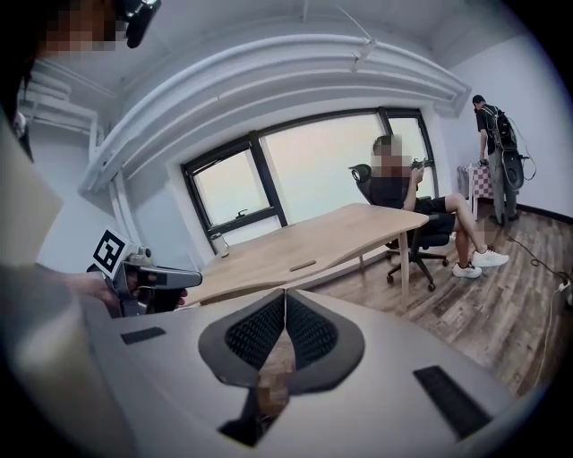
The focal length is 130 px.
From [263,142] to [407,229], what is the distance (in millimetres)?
1472

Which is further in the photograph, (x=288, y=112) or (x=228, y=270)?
(x=288, y=112)

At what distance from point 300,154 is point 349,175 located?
618mm

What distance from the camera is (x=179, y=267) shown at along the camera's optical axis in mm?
1147

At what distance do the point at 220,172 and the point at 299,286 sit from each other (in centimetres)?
153.3

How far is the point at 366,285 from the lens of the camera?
1122 mm

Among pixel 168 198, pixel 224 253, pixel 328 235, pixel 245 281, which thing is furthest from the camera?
pixel 168 198

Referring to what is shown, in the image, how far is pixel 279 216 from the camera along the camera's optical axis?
145.6 centimetres

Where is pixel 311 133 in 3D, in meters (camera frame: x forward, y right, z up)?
(1.326, 0.253, 1.029)

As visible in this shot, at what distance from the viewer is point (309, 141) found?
1.346 metres

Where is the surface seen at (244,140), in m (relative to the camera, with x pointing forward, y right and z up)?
(1.267, -0.462, 0.908)

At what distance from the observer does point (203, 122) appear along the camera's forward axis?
3.030 feet

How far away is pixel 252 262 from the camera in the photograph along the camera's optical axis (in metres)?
0.741

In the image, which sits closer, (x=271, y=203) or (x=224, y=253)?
(x=224, y=253)

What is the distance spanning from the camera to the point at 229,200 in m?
1.458

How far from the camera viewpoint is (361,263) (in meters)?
1.344

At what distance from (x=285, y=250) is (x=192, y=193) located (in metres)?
1.346

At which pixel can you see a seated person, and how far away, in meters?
(404, 201), 0.752 meters
